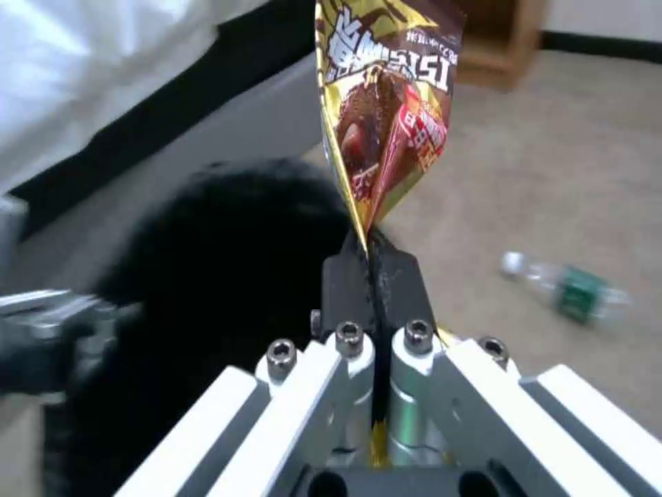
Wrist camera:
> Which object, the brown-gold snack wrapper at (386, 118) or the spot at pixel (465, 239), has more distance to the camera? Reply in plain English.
Given the brown-gold snack wrapper at (386, 118) and the spot at pixel (465, 239), the farther one from the lens is the spot at pixel (465, 239).
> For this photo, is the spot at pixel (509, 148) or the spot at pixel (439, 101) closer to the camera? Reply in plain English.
The nearer to the camera, of the spot at pixel (509, 148) and the spot at pixel (439, 101), is the spot at pixel (439, 101).
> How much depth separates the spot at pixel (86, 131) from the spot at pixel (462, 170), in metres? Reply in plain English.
Relative to the spot at pixel (86, 131), the spot at pixel (462, 170) is further back by 0.298 metres.
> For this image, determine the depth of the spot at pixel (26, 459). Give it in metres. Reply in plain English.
Seen from the camera, the spot at pixel (26, 459) lies at a depth of 0.545 metres.
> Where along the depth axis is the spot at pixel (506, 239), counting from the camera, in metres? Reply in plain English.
From the lens, the spot at pixel (506, 239) is about 0.699 metres away.
